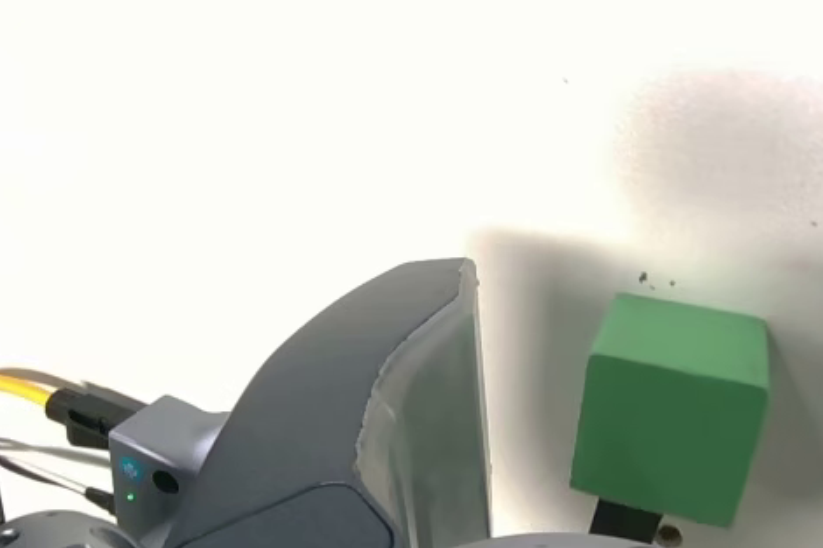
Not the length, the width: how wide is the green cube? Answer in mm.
around 39 mm

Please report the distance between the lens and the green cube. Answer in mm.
around 151 mm

